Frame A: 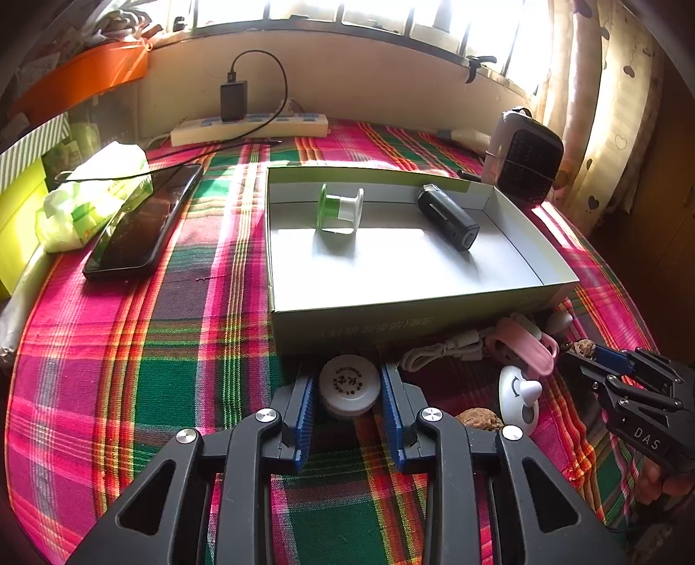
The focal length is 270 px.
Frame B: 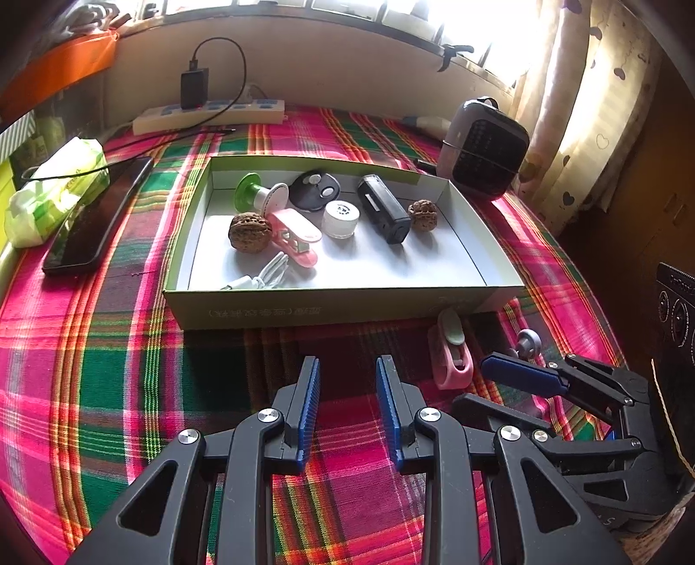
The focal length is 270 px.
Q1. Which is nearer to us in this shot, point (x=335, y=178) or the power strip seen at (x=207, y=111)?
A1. point (x=335, y=178)

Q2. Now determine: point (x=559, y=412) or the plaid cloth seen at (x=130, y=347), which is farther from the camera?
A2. point (x=559, y=412)

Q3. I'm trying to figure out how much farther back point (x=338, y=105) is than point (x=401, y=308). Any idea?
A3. 0.290 meters

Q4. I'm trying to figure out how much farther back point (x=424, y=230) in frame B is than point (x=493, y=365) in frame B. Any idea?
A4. 0.088 meters

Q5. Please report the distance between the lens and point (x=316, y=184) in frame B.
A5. 0.205 meters

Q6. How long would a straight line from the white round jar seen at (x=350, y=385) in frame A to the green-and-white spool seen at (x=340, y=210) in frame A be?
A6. 0.124 meters

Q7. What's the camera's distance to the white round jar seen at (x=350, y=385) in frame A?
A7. 0.113 meters

